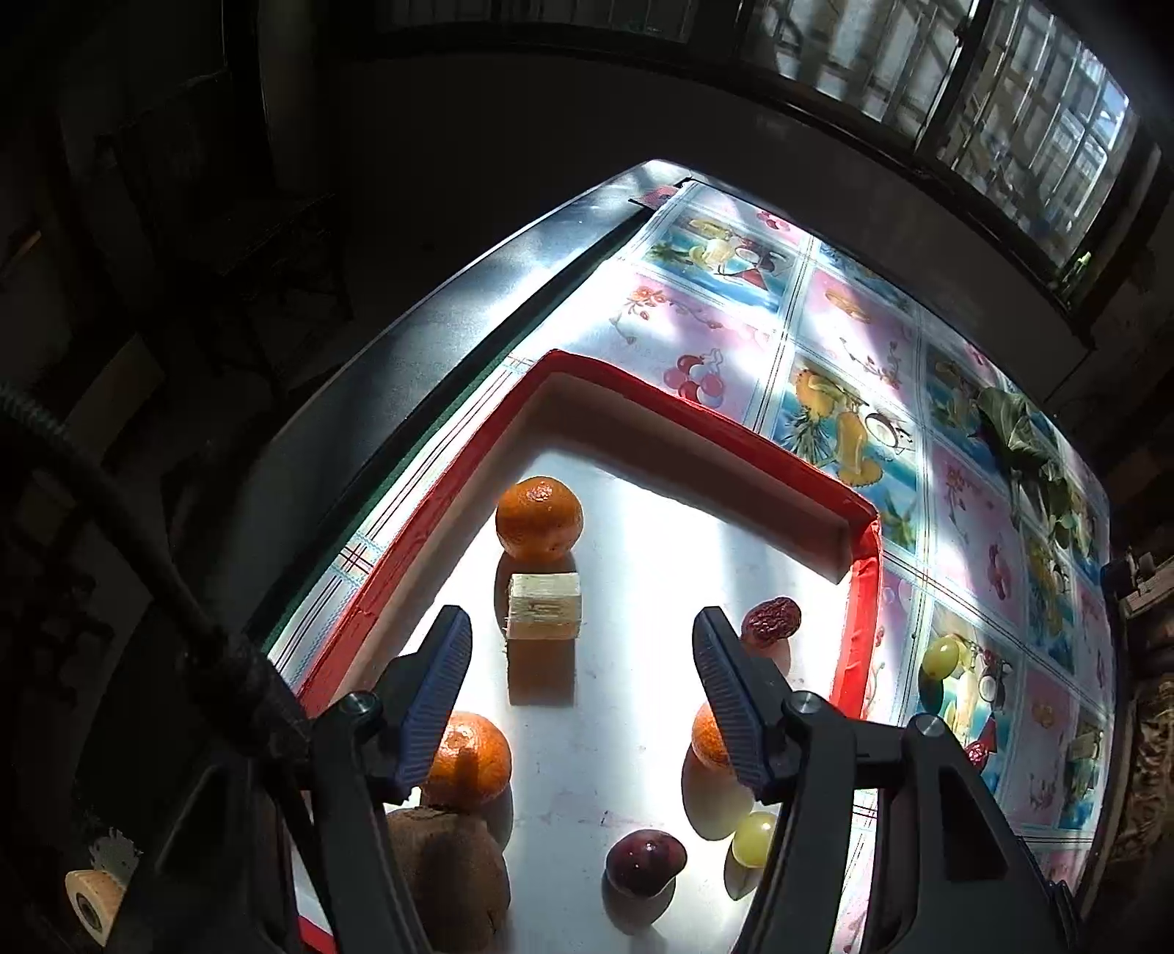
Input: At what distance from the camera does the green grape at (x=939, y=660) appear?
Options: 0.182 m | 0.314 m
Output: 0.182 m
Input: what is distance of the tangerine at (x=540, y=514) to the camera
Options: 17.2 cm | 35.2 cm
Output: 17.2 cm
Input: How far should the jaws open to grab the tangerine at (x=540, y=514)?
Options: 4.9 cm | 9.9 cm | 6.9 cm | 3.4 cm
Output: 3.4 cm
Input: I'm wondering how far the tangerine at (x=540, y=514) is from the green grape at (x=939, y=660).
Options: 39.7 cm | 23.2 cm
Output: 23.2 cm
